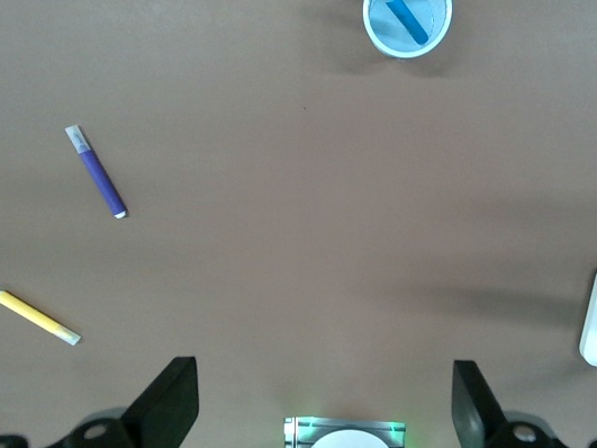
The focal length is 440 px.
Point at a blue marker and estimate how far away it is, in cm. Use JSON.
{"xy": [74, 132], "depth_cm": 56.8}
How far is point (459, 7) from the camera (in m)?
0.523
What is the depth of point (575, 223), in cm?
59.7
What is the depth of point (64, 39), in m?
0.541
